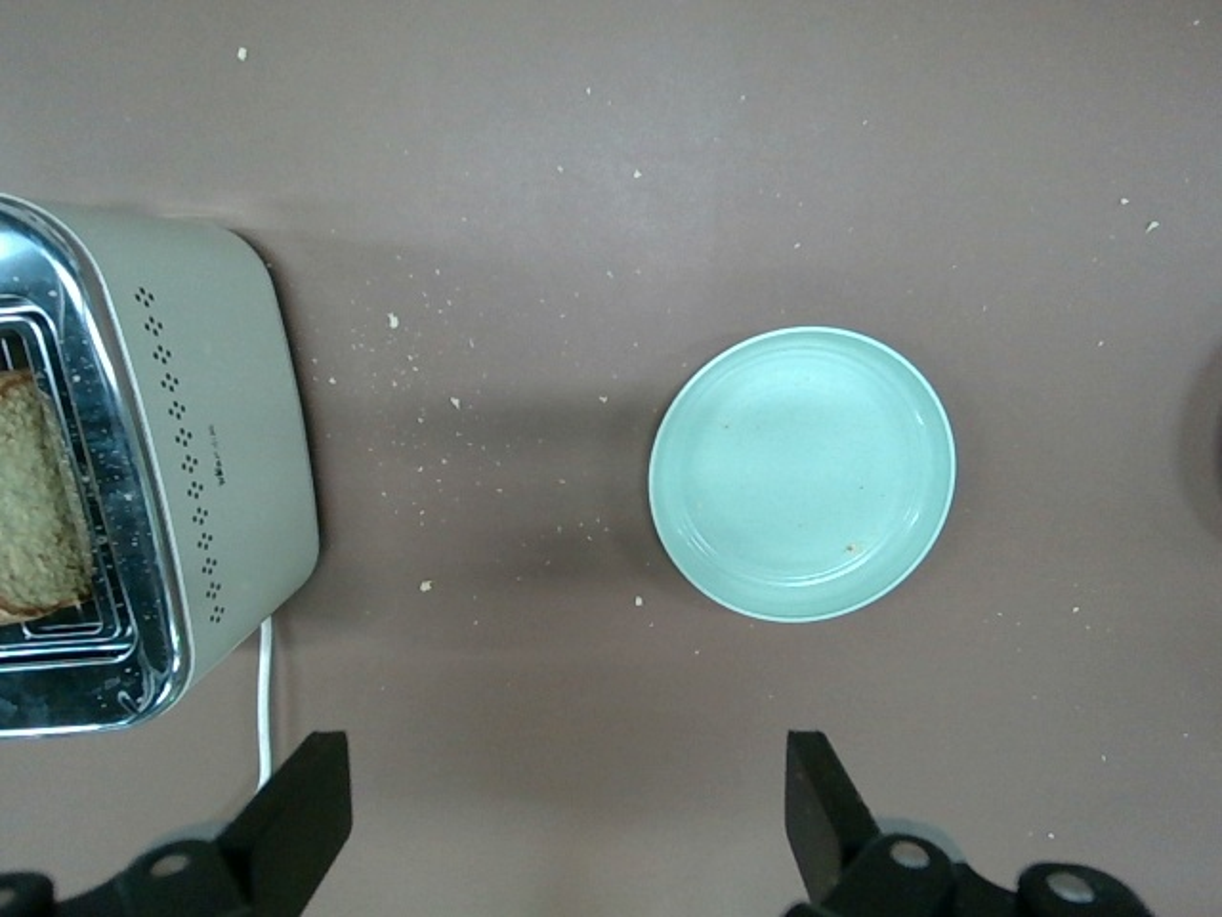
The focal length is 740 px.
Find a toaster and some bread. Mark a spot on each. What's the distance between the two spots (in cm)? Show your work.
Toaster: at (142, 323), depth ≈ 33.0 cm
Bread: at (44, 535), depth ≈ 32.3 cm
Gap in the image plane ≈ 10.2 cm
Depth gap = 33.0 - 32.3 = 0.7 cm
Distance = √(gap in the image plane² + depth gap²) = √(10.2² + 0.7²) = 10.2 cm
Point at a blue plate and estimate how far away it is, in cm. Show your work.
Position in the image: (804, 459)
Edge pixels: (650, 473), (953, 473)
Apparent size = 953 - 650 = 303 px
Real size ≈ 20.0 cm
Distance from the camera = focal length · real size / apparent size = 740 · 20.0 / 303 = 48.8 cm
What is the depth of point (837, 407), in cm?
48.6
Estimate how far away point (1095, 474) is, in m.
0.504
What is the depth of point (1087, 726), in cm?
55.3
